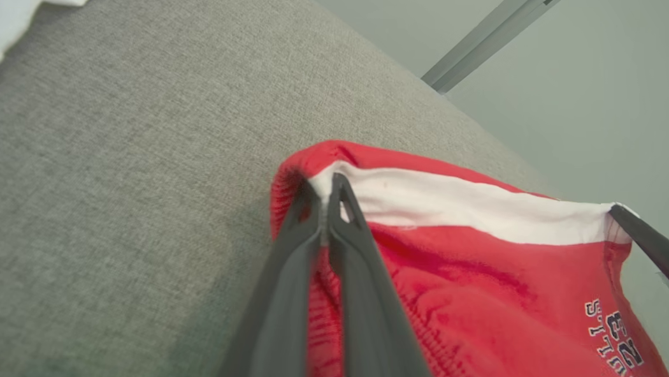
Depth reading at the surface at x=468, y=129? Answer in mm. Roughly is fine. Leave out the unit.
286
Looking at this photo, what's the depth of the surface at x=145, y=318? Answer in mm. Roughly is fine. Leave out the unit.
86
Depth reading at the surface at x=209, y=175? Answer in mm. Roughly is fine. Leave out the unit.
116
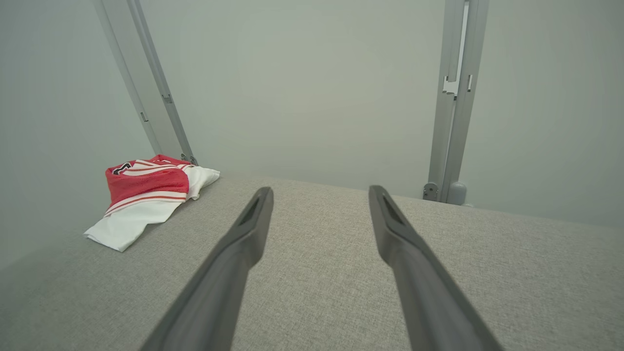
Depth reading at the surface at x=420, y=211? Answer in mm. Roughly is fine. Leave out the unit.
320
Looking at this photo, what's the depth of the surface at x=198, y=149? Answer in mm. Roughly is fine. Leave out the unit.
935
Depth reading at the surface at x=564, y=17? Answer in mm. Roughly is fine. Leave out the unit.
361
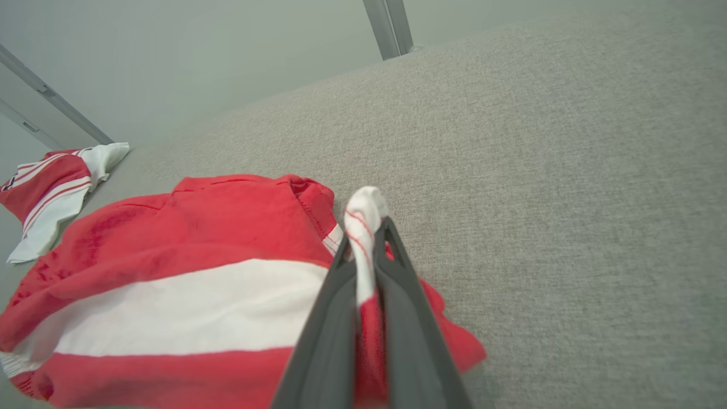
Depth reading at the surface at x=610, y=16? Answer in mm. Roughly is fine. Leave out the unit.
223
Looking at this photo, what's the depth of the surface at x=557, y=150? Answer in mm. Roughly is fine. Leave out the unit.
160
Depth reading at the surface at x=540, y=350? Answer in mm. Roughly is fine. Leave out the unit.
111
